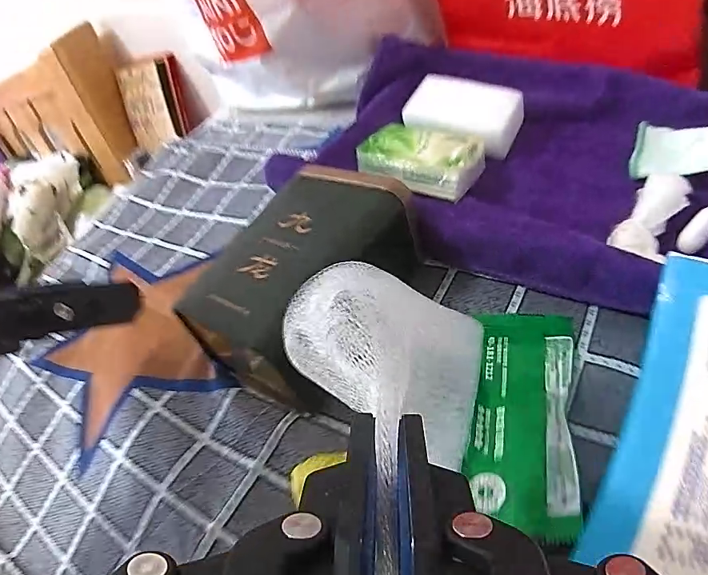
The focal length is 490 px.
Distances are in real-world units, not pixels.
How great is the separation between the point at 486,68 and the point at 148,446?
38.6 cm

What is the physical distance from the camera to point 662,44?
29.3 centimetres

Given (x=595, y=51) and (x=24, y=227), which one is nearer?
(x=595, y=51)

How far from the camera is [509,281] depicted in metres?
0.27

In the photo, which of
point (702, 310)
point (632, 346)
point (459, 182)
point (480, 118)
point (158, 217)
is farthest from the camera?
point (158, 217)

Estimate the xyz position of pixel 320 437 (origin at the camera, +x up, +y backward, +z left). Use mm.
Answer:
(-76, -240, 17)

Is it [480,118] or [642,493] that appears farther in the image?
[480,118]

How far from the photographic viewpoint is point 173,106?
81.1 cm

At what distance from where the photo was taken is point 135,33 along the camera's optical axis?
76.8 cm

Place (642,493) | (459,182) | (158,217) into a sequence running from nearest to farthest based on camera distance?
(642,493)
(459,182)
(158,217)

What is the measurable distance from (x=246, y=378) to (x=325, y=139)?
0.25m

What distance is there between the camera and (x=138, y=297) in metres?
0.20

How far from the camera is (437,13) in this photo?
43.2 centimetres

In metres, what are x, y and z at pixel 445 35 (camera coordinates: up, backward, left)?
(0.245, -0.428, -0.085)

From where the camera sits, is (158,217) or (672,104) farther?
(158,217)

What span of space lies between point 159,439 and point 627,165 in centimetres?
35.4

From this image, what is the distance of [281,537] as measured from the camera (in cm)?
7.1

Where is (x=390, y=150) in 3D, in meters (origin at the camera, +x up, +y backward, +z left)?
(0.092, -0.322, -0.023)

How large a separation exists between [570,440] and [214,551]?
0.18 metres

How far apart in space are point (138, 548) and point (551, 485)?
210 millimetres

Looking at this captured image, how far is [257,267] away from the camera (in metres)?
0.24

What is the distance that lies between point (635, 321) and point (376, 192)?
155mm

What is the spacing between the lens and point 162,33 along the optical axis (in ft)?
2.42
